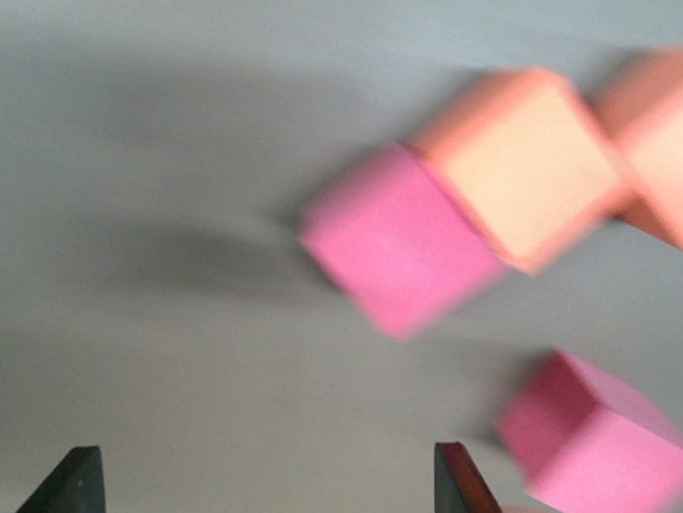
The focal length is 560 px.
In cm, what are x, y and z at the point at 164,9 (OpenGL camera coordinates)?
(-8.4, 11.8, -26.0)

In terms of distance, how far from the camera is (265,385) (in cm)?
32.6

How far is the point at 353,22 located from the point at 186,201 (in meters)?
0.122

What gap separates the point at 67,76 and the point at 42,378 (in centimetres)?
17.5

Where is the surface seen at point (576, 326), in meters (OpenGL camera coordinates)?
(0.130, -0.039, -0.321)

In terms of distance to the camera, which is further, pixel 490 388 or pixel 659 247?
pixel 490 388

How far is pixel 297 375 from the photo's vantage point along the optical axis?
0.325 metres

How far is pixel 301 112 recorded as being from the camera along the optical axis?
0.278 m

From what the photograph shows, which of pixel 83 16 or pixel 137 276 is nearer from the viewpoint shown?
pixel 83 16

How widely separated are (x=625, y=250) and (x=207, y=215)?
0.223m

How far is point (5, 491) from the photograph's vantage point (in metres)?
0.347

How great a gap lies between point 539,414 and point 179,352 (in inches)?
7.96

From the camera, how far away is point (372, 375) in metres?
0.326

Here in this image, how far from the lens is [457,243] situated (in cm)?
24.1

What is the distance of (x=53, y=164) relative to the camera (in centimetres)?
28.2

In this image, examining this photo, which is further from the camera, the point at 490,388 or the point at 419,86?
the point at 490,388

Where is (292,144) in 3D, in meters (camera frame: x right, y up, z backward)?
(-0.025, 0.057, -0.283)

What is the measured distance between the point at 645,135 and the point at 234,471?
285 millimetres

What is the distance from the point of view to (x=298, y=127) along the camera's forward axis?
0.280m

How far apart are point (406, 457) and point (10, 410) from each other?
0.791 ft

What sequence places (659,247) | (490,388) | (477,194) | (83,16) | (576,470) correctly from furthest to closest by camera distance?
(490,388) > (659,247) > (576,470) > (83,16) > (477,194)

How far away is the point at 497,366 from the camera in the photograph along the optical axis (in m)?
0.328

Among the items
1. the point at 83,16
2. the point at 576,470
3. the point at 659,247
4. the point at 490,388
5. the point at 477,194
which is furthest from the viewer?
the point at 490,388
